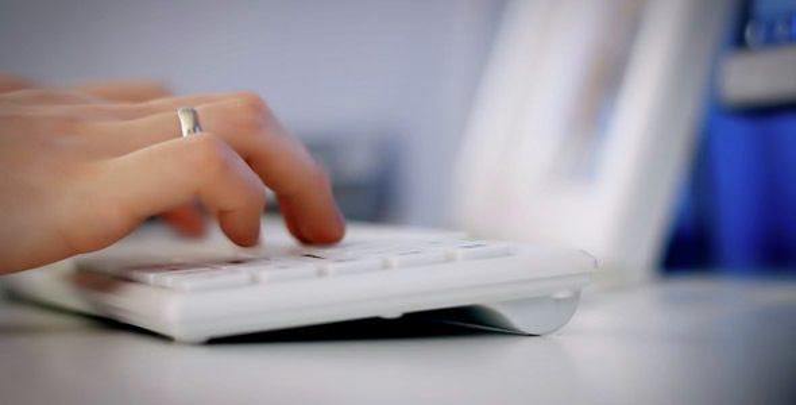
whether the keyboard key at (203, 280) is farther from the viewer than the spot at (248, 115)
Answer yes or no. no
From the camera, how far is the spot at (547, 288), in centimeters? 28.5 cm
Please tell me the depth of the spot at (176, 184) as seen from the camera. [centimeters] 28.7 cm
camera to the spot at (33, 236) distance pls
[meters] 0.287 m
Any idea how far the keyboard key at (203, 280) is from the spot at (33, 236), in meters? 0.051 m
